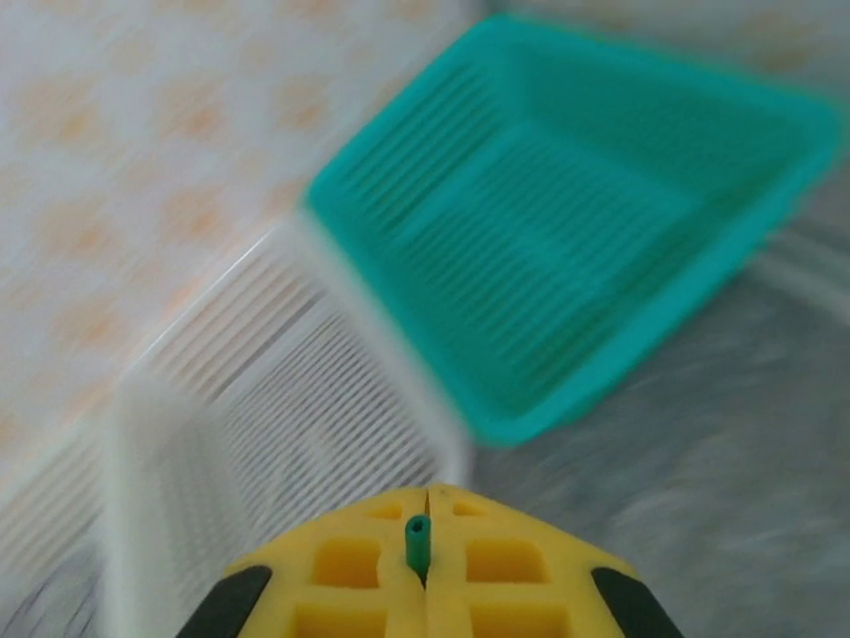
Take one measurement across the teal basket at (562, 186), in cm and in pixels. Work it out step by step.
Real size ≈ 25.3 cm
Opposite edges: (405, 332), (694, 65)
Apparent size = sqrt((694 - 405)^2 + (332 - 65)^2) = 393 px
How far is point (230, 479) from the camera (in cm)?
49.7
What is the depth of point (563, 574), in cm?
6.2
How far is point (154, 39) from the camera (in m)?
0.395
